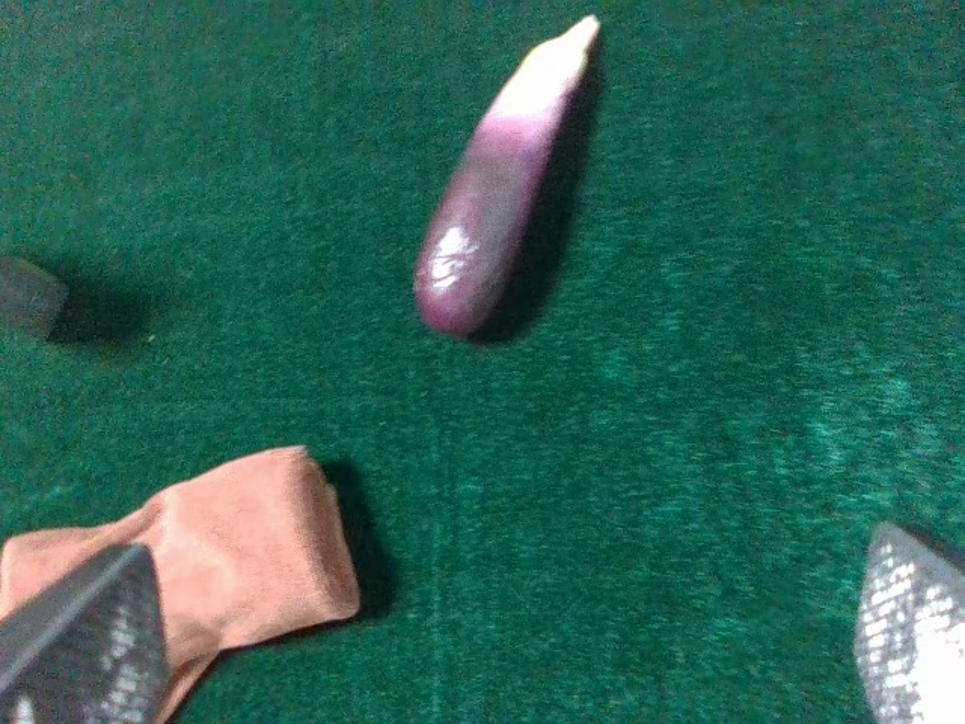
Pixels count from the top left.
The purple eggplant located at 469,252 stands 4.3 cm high.
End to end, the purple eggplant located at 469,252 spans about 15.4 cm.
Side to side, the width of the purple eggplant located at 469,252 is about 3.7 cm.
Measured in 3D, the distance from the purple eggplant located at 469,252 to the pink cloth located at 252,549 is 16.2 cm.
